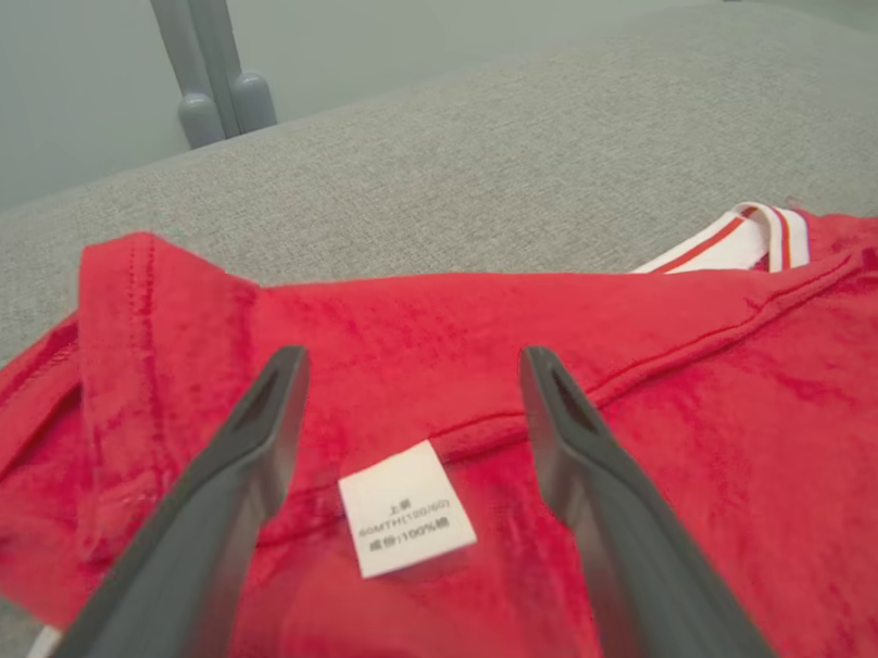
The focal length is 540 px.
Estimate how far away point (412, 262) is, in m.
0.204
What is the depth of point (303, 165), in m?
0.252
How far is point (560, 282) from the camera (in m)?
0.176
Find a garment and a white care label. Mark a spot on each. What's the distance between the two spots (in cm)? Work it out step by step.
Garment: pixel (820, 361), depth ≈ 16.6 cm
White care label: pixel (411, 523), depth ≈ 12.1 cm
Difference in the image plane ≈ 13.6 cm
Depth difference = 16.6 - 12.1 = 4.5 cm
Distance = √(difference in the image plane² + depth difference²) = √(13.6² + 4.5²) = 14.3 cm
